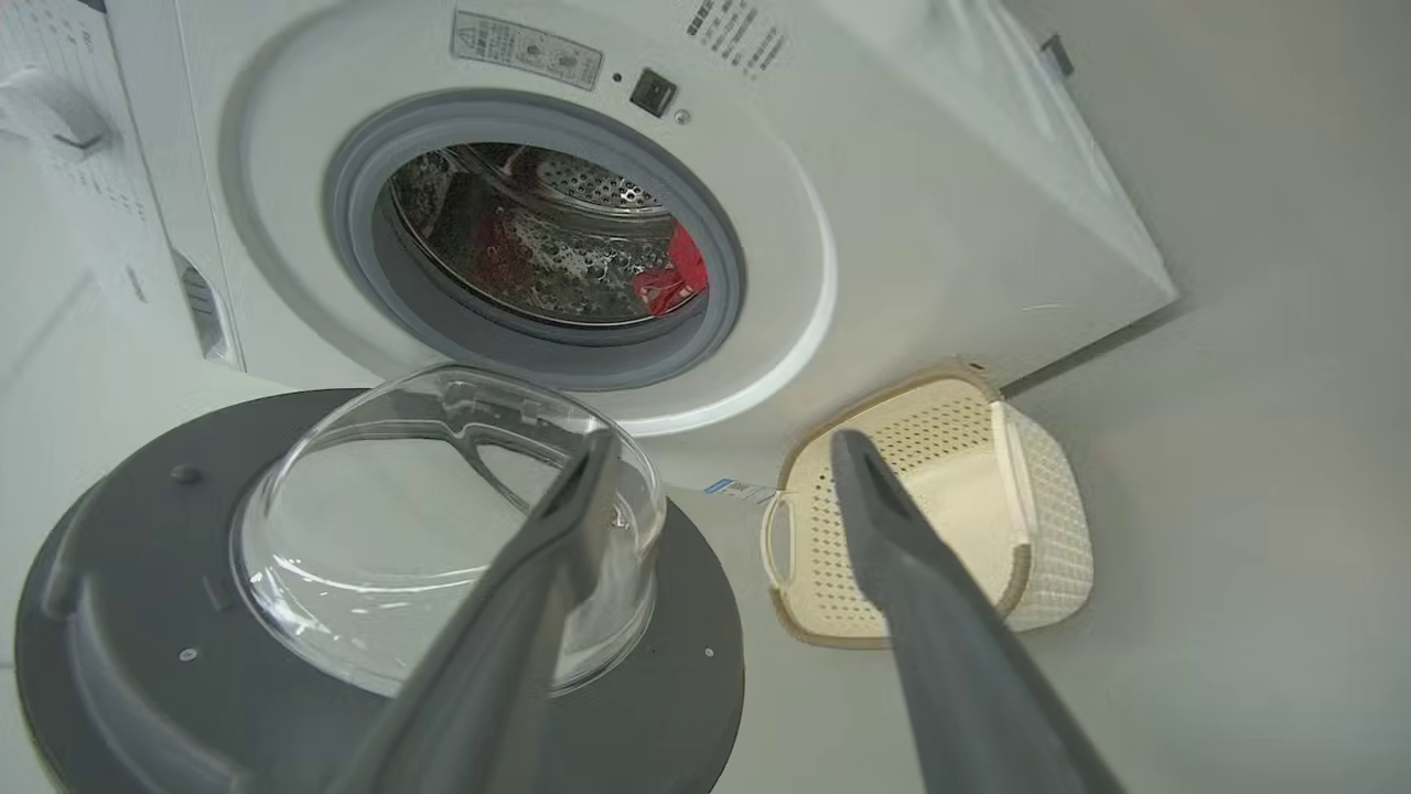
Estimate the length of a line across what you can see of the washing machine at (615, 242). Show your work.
Physical span ~ 74.7 cm
Endpoints: (168, 242), (1152, 242)
Span in pixels = 1152 - 168 = 984 px
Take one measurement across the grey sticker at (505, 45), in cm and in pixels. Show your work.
Physical span ~ 8.1 cm
Endpoints: (454, 32), (599, 69)
Span in pixels = sqrt((599 - 454)**2 + (69 - 32)**2) = 150 px
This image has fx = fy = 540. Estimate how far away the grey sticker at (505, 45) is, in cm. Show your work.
Depth = focal length * physical span / span in pixels = 540 * 8.1 / 150 = 29.2 cm
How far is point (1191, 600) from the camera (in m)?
0.38
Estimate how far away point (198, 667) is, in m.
0.24
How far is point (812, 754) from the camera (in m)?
0.65
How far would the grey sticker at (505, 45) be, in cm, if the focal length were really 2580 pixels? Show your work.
Depth = focal length * physical span / span in pixels = 2580 * 8.1 / 150 = 139.3 cm
